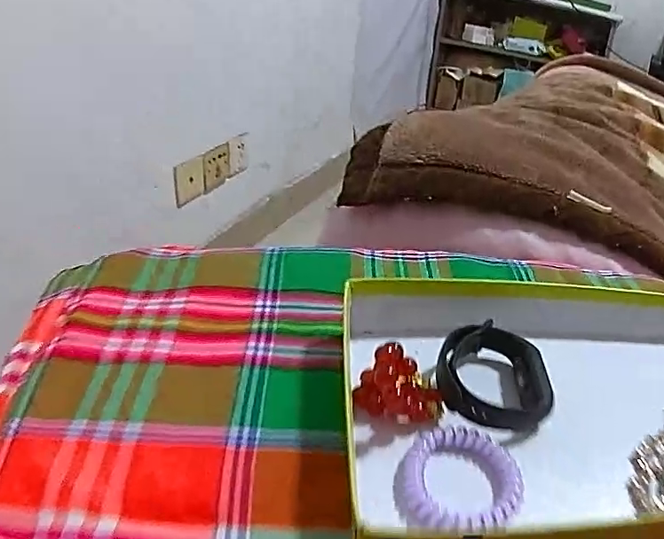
- Identify the one closer to the camera: point (565, 240) or point (424, 62). Answer in JSON.
- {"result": "point (565, 240)"}
- Is the separation between point (427, 174) and the camera under 190 mm? Answer in JSON.
- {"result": false}
- how far away is point (616, 401) from the camera in this shot
I need it in mm. Answer in JSON.
- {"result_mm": 250}
